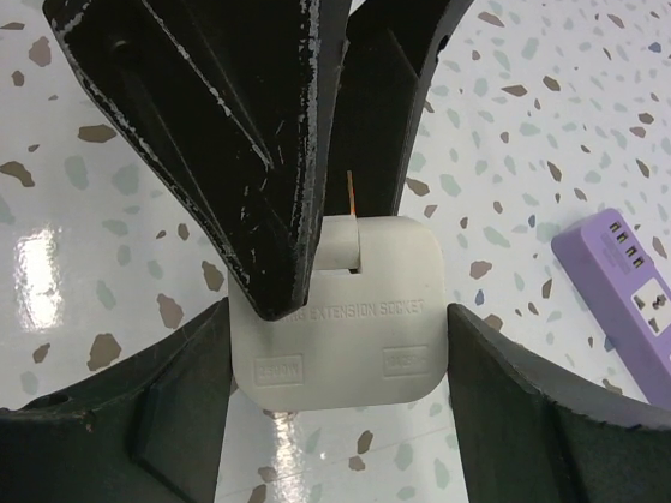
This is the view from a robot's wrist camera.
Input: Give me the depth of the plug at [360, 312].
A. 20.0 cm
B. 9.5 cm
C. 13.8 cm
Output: C.
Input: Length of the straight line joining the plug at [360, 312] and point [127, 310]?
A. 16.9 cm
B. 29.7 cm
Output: A.
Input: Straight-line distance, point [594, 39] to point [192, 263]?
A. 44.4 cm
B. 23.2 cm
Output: A.
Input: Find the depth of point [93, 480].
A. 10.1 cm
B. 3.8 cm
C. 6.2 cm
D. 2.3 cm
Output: C.
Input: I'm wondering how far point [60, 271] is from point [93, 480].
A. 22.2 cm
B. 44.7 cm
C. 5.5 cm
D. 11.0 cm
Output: A.
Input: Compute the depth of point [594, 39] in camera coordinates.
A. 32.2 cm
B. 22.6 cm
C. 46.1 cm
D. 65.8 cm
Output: C.
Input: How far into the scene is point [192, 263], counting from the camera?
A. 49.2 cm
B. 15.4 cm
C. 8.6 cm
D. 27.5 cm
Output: D.
